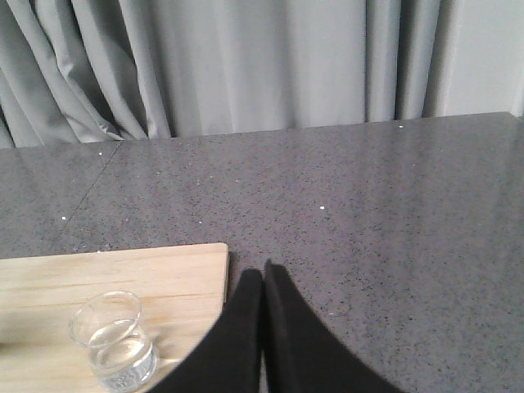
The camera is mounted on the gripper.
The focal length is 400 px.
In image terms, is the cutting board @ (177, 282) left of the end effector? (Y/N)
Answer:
Y.
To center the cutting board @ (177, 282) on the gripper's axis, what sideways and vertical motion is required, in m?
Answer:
Move 0.083 m to the left and 0.151 m down.
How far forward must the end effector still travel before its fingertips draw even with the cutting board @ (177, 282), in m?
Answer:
0.235 m along the approach axis.
